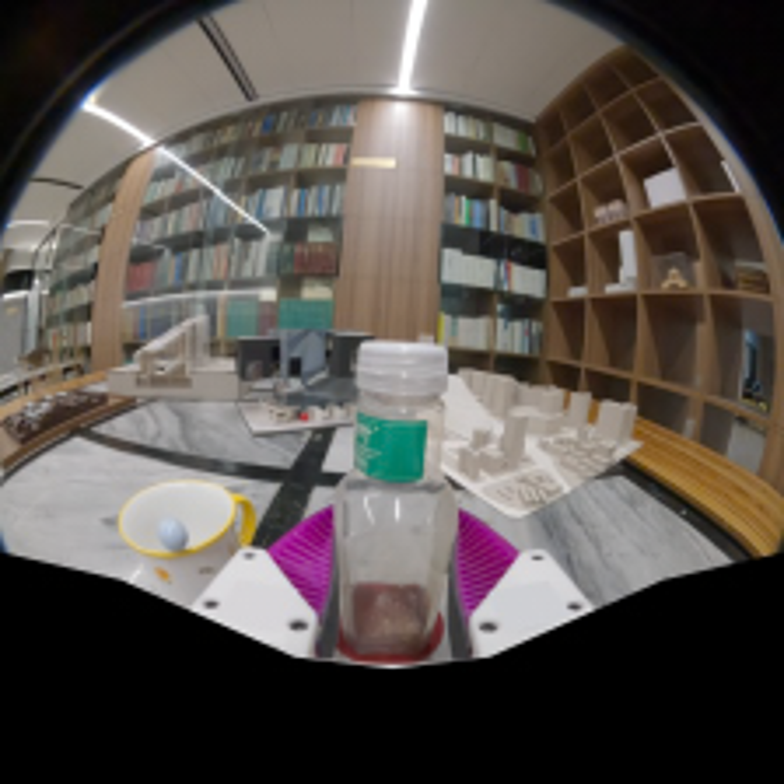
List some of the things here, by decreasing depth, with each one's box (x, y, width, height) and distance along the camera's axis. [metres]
1. white architectural city model: [441, 371, 199, 147], 0.479 m
2. white yellow mug: [119, 480, 137, 126], 0.189 m
3. light blue egg: [158, 518, 31, 35], 0.119 m

